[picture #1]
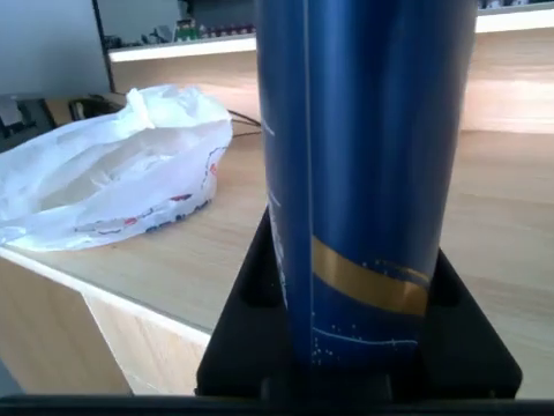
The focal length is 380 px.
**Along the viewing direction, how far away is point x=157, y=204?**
382 millimeters

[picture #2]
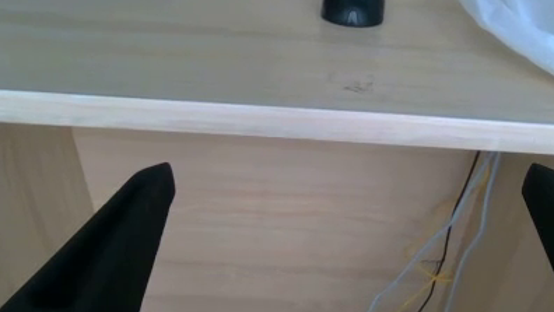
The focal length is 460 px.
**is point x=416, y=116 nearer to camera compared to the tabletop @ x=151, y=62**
Yes

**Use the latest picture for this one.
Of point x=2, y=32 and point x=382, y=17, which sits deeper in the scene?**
Point x=382, y=17

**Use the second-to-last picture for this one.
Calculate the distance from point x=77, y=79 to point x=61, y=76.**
39 millimeters

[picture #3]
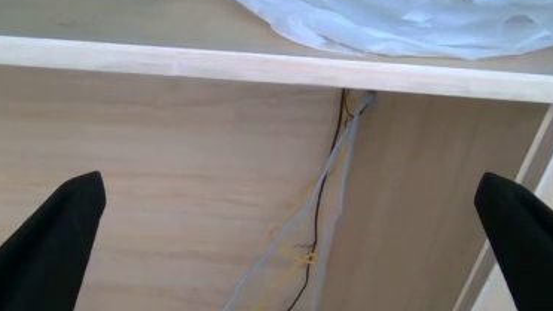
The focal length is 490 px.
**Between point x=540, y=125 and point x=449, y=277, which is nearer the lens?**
Point x=540, y=125

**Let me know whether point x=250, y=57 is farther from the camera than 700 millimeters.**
No

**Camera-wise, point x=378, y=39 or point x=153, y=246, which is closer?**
Point x=378, y=39

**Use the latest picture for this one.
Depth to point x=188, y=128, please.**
853 millimeters

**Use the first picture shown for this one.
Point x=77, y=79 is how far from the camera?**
774 millimeters

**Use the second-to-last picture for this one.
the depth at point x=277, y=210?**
878 millimeters

